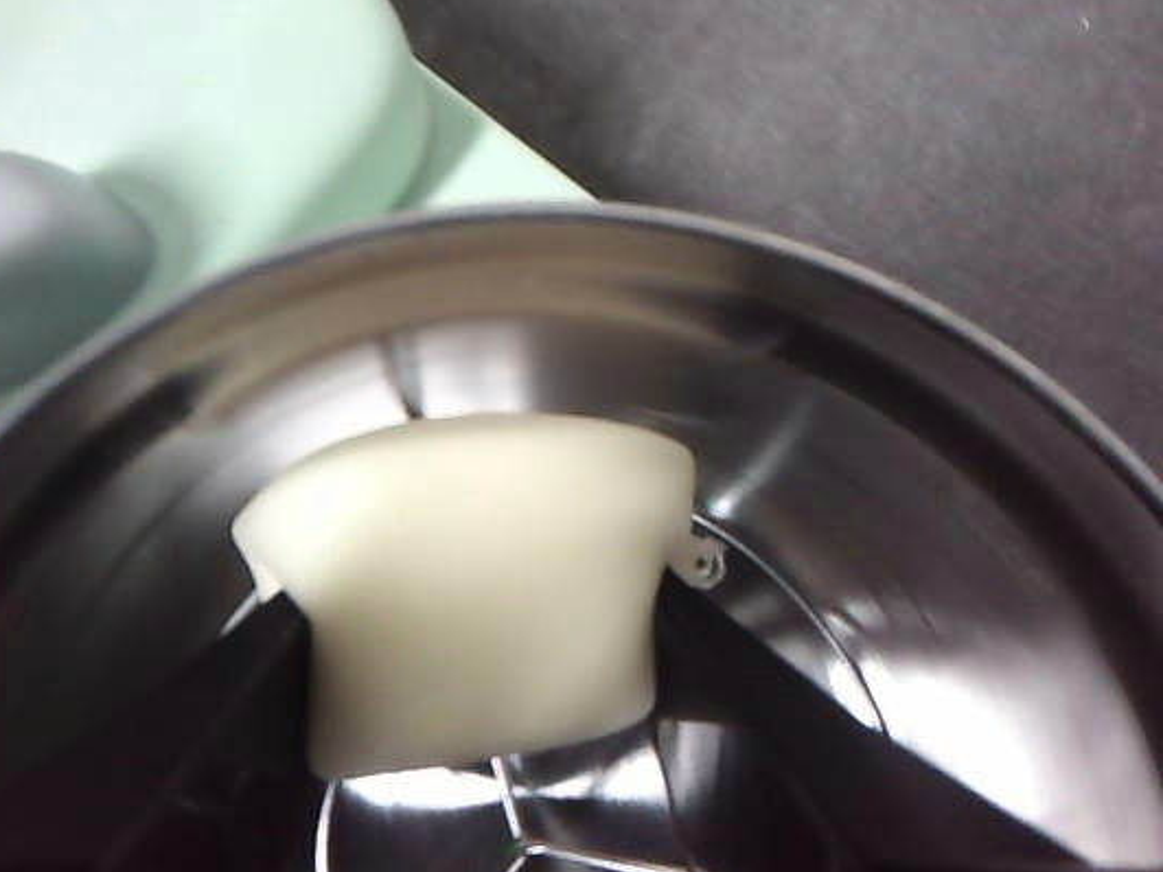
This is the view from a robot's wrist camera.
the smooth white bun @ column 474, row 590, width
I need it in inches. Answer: approx. 1.8 in
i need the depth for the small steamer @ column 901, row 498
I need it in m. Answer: approx. 0.108 m
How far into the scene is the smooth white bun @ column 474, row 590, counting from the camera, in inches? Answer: approx. 3.9 in
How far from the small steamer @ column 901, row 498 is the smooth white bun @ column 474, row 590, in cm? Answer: approx. 4.8 cm
